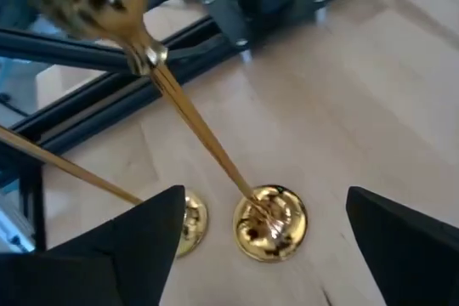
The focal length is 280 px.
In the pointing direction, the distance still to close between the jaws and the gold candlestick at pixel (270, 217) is 10.8 cm.
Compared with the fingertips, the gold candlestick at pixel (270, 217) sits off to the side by 1.3 cm to the right.
